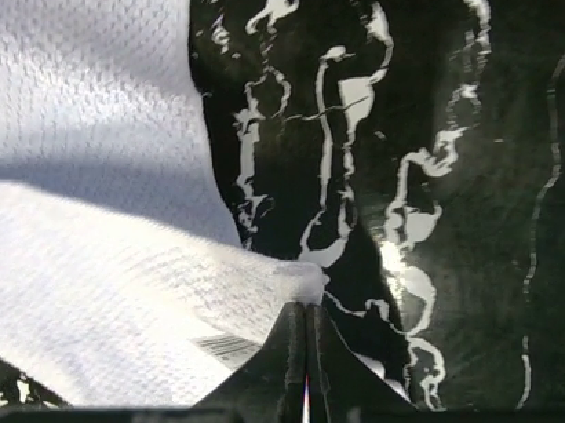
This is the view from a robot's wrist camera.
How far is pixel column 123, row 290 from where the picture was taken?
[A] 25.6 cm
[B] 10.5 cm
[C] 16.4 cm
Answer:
[A] 25.6 cm
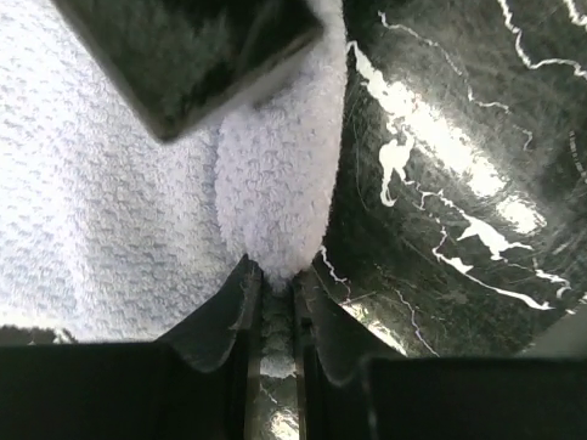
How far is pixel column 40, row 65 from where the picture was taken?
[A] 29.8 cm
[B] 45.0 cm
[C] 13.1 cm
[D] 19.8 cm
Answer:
[C] 13.1 cm
